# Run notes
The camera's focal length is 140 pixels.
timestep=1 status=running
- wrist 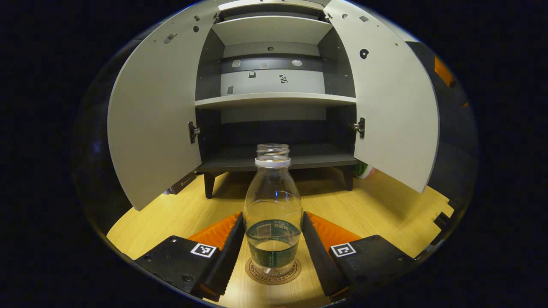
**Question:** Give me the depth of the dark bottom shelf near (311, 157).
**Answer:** 38.4 cm

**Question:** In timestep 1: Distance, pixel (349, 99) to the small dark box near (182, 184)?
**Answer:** 66.1 cm

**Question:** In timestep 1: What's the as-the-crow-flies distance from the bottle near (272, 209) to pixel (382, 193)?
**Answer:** 45.6 cm

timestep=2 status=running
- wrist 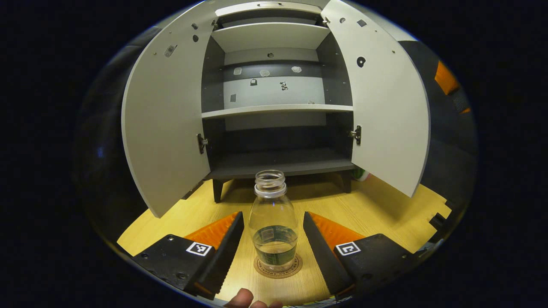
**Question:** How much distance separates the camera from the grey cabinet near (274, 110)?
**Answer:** 35.5 cm

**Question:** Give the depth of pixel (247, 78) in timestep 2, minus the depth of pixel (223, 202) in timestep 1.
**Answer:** 16.5 cm

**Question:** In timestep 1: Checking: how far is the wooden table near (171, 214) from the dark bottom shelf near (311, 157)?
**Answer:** 46.5 cm

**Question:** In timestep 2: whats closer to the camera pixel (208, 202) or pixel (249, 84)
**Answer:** Pixel (208, 202)

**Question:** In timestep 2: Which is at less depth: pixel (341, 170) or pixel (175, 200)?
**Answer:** Pixel (175, 200)

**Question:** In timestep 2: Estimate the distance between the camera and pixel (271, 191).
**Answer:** 12.3 cm

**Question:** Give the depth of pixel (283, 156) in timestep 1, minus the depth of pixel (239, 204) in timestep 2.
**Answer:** -31.0 cm

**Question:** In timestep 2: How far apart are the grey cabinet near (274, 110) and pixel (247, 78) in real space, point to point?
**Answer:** 35.8 cm

